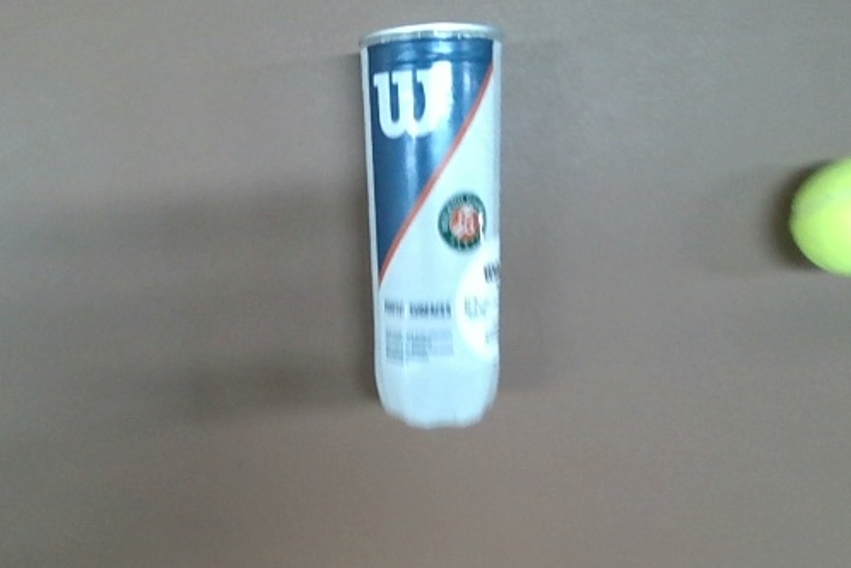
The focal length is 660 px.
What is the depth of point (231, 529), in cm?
48.0
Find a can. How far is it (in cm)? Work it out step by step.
Pixel: (431, 93)
Endpoints: (430, 24), (430, 426)
Span in the image = 426 - 24 = 402 px
Real span: about 20.9 cm
Distance from the camera = focal length * real span / span in the image = 660 * 20.9 / 402 = 34.3 cm
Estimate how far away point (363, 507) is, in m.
0.47
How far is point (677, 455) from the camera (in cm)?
45.6
